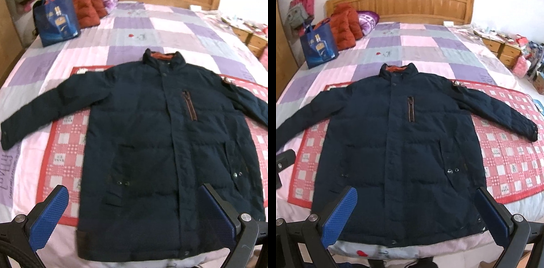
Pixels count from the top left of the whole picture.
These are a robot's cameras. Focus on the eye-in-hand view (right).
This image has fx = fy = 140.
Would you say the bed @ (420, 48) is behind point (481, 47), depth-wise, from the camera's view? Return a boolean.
False
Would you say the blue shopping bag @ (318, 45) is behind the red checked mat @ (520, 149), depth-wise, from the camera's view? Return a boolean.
True
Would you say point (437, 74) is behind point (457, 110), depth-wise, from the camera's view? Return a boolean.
True
